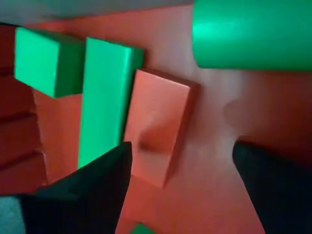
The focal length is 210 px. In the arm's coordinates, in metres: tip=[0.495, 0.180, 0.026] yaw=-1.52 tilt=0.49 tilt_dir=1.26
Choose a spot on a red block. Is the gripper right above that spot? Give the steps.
Red block: pixel (159, 126)
Going straight down, the gripper lands at: (200, 144)
Gap right in the image ≈ -0.016 m
Gap up in the image ≈ 0.013 m
Image right, in the arm's axes = (cos(yaw), sin(yaw)) = (cos(-1.52), sin(-1.52)) = (0.051, -0.999)
Image up, in the arm's axes = (-sin(yaw), cos(yaw)) = (0.999, 0.051)
Move = gap right × image right + gap up × image up = -0.016 × (0.051, -0.999) + 0.013 × (0.999, 0.051) = (0.012, 0.017) m
New position = tip + move = (0.495, 0.180) + (0.012, 0.017) = (0.507, 0.197) m
Length of the move = √(0.012² + 0.017²) = 0.021 m
Lined up (within 0.02 m)? 0.021 ≥ 0.02, so no
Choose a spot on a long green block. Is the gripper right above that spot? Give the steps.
Long green block: pixel (103, 97)
Going straight down, the gripper lands at: (200, 144)
Gap right in the image ≈ -0.049 m
Gap up in the image ≈ 0.027 m
Image right, in the arm's axes = (cos(yaw), sin(yaw)) = (cos(-1.52), sin(-1.52)) = (0.051, -0.999)
Image up, in the arm's axes = (-sin(yaw), cos(yaw)) = (0.999, 0.051)
Move = gap right × image right + gap up × image up = -0.049 × (0.051, -0.999) + 0.027 × (0.999, 0.051) = (0.024, 0.050) m
New position = tip + move = (0.495, 0.180) + (0.024, 0.050) = (0.519, 0.230) m
Length of the move = √(0.024² + 0.050²) = 0.055 m
Lined up (within 0.02 m)? 0.055 ≥ 0.02, so no
